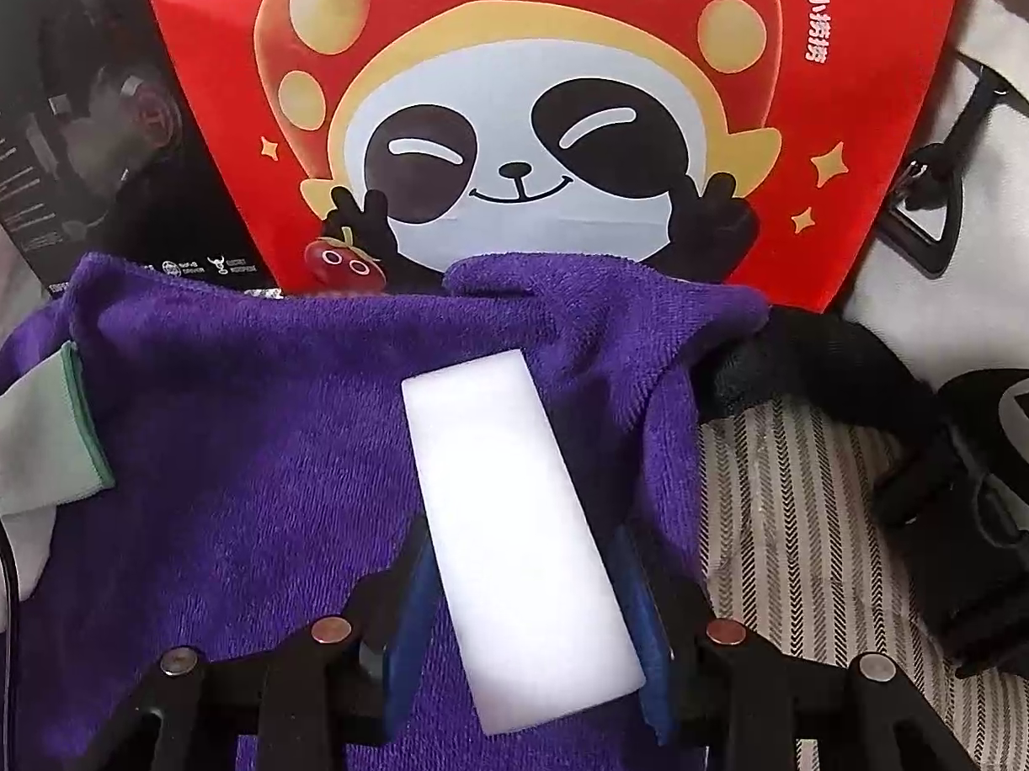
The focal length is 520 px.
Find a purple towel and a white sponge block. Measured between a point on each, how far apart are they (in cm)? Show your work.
Purple towel: pixel (249, 422), depth ≈ 17.0 cm
White sponge block: pixel (544, 639), depth ≈ 8.4 cm
Difference across the image ≈ 11.1 cm
Depth difference = 17.0 - 8.4 = 8.6 cm
Straight-line distance = sqrt(difference across the image^2 + depth difference^2) = sqrt(11.1^2 + 8.6^2) = 14.0 cm
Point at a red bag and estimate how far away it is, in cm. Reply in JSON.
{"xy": [656, 46], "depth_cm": 10.1}
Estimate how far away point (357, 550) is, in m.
0.14
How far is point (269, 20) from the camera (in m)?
0.10
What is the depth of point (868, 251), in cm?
14.3
